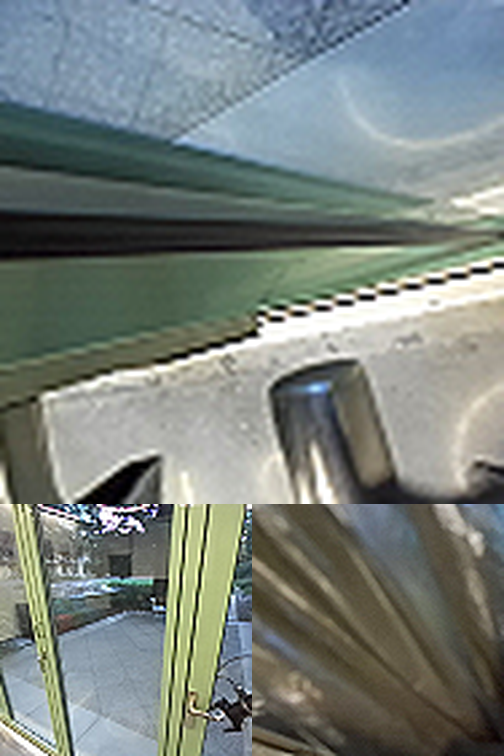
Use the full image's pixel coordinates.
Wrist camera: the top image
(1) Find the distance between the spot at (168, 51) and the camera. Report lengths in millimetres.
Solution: 1062 mm.
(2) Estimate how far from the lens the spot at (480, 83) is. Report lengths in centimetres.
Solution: 86.0 cm.
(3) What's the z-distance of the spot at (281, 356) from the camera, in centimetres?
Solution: 123.9 cm.
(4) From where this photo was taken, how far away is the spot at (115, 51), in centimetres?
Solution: 113.2 cm.
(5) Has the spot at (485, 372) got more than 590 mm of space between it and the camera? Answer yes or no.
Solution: Yes.
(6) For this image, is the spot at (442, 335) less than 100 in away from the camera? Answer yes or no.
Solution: Yes.
